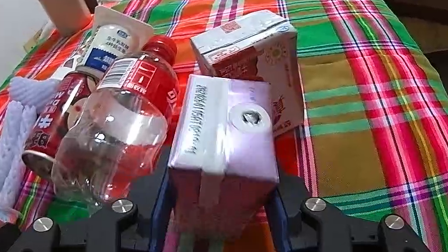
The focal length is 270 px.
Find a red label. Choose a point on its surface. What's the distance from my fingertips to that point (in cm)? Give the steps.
Where the fingertips would meet: at (216, 162), depth ≈ 12.9 cm
Red label: at (149, 81), depth ≈ 16.6 cm
Ahead = object depth - fingertip depth = 16.6 - 12.9 = 3.7 cm
Right of the fingertips ≈ -4.1 cm
Down from the fingertips ≈ -4.1 cm
Distance = √(ahead² + right² + down²) = √(3.7² + (-4.1)² + (-4.1)²) = 6.9 cm
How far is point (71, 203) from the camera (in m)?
0.16
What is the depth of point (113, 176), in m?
0.14
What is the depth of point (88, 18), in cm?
42.6
